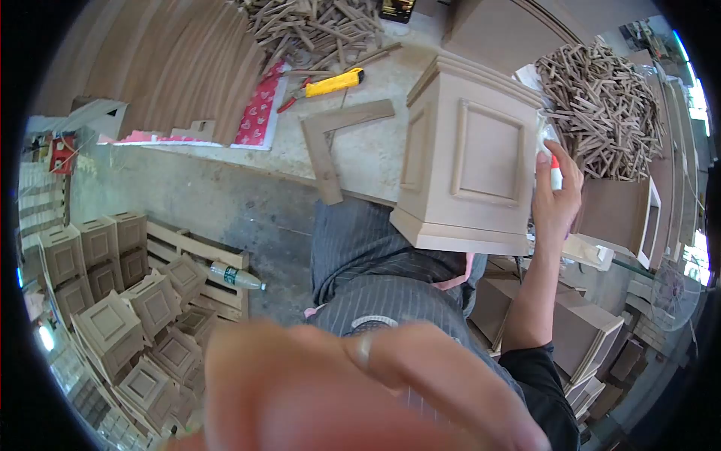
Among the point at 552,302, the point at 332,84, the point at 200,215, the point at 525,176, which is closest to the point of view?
the point at 552,302

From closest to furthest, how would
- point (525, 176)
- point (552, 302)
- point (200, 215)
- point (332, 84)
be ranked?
point (552, 302)
point (525, 176)
point (332, 84)
point (200, 215)

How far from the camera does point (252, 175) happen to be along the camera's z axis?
1.049m

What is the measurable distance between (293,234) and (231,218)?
1.195 ft

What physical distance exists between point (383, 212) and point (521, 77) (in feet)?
1.881

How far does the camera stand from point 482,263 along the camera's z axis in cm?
50.7

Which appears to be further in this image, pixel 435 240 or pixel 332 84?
pixel 332 84

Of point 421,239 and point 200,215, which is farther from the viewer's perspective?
point 200,215

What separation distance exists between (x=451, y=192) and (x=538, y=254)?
151 mm

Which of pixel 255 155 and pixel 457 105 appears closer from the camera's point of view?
pixel 457 105

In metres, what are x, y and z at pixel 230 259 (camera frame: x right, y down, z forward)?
(-0.712, 0.201, 1.020)

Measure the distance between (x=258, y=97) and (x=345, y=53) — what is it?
0.218 metres

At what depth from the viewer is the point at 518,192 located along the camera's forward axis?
30.9 cm

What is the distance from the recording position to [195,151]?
16.54 inches

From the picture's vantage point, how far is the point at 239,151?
440 mm

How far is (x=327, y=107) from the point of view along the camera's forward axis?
0.455 meters

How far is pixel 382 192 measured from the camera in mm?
488

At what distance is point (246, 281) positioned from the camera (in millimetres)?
1053

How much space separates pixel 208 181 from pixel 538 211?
1351 millimetres

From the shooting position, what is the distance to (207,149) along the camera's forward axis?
426 mm

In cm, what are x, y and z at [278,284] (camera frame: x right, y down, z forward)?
(-50.8, 35.9, 118.5)

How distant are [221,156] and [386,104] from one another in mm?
387

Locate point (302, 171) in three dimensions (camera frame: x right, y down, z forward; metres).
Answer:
(-0.141, -0.102, 0.470)
